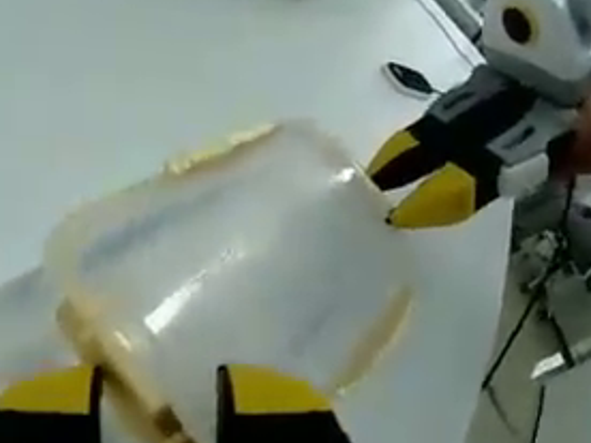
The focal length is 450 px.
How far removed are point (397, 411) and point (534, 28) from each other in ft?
0.83

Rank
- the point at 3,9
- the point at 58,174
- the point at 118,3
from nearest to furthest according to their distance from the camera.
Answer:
the point at 58,174
the point at 3,9
the point at 118,3

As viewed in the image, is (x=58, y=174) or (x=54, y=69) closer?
(x=58, y=174)

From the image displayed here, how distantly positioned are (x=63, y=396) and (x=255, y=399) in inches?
1.76

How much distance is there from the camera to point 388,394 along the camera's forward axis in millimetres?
294

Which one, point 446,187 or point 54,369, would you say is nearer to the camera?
point 54,369

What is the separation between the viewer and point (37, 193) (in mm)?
193

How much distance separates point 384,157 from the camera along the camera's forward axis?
0.27m

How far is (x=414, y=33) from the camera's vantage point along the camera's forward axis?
0.91 meters

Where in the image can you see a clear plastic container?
(236, 262)

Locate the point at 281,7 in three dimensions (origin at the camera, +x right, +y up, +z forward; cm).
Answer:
(-0.7, 25.6, 50.7)

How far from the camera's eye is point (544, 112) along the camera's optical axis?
24.0cm

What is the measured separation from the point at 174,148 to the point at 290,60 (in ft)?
0.70

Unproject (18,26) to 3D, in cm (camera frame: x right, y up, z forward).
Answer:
(-17.4, 12.5, 23.1)

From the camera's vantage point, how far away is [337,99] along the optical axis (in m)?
0.46

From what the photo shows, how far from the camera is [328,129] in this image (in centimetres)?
41.1

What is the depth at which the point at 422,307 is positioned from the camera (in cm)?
37.0

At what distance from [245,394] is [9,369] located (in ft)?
0.36
